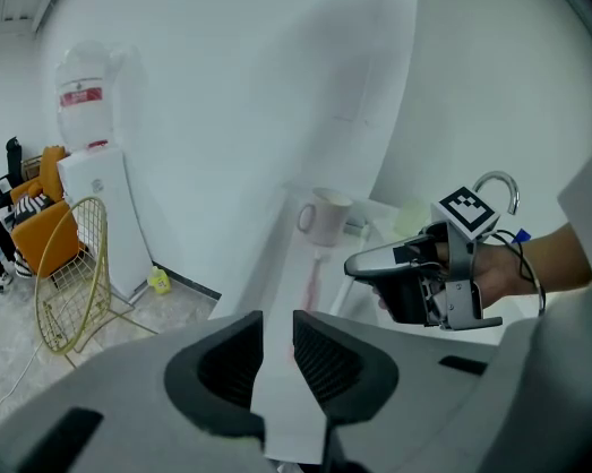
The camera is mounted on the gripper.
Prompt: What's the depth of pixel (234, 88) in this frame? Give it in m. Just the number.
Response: 0.369

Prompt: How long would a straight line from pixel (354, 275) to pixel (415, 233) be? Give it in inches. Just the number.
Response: 12.7

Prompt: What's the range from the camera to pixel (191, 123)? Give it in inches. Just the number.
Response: 17.3

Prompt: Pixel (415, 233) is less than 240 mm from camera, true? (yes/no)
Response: No.

